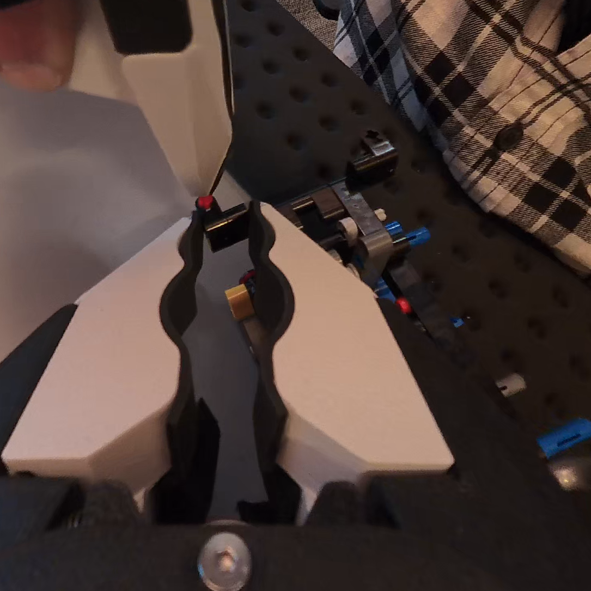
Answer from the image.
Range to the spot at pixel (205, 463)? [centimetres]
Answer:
15.4 cm
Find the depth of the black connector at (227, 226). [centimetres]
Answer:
14.3 cm
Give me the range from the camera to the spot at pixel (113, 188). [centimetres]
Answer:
18.0 cm
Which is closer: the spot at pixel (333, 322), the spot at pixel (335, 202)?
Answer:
the spot at pixel (333, 322)
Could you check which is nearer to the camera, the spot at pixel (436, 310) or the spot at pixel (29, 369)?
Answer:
the spot at pixel (29, 369)
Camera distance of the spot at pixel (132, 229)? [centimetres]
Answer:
17.6 cm
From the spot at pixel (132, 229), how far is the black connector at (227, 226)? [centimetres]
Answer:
5.8 cm
